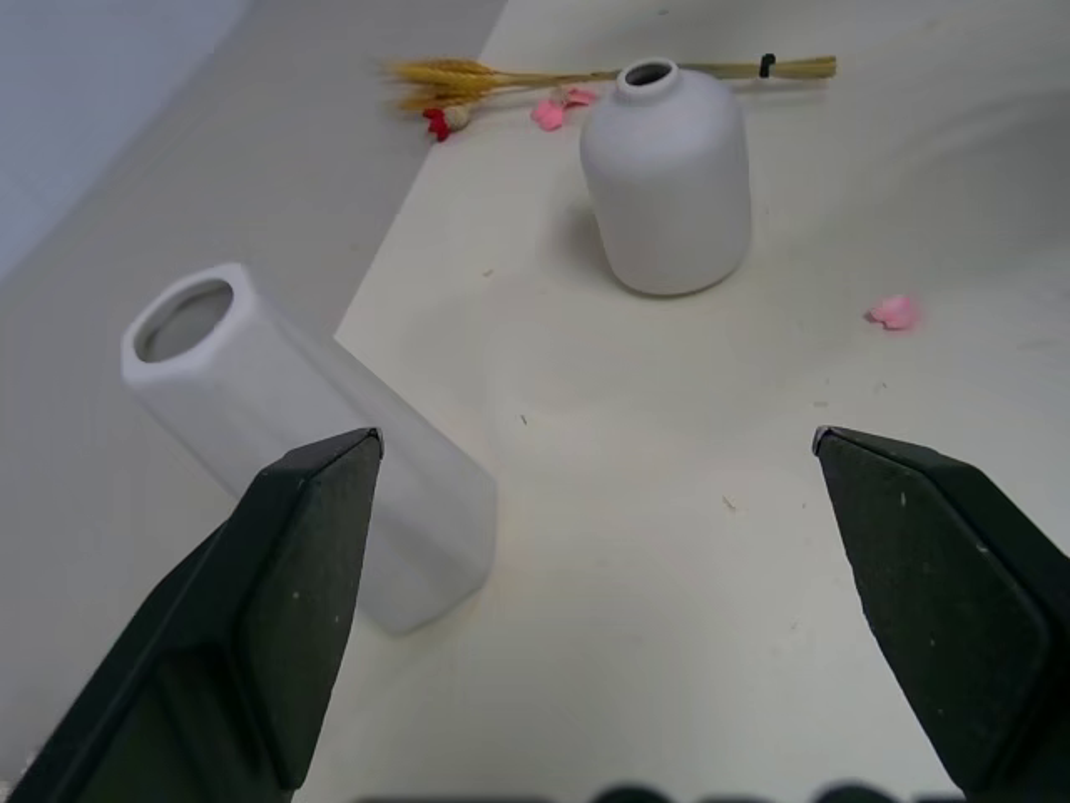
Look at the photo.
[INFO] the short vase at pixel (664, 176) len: 10.2 cm.
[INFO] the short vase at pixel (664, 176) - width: 7.1 cm.
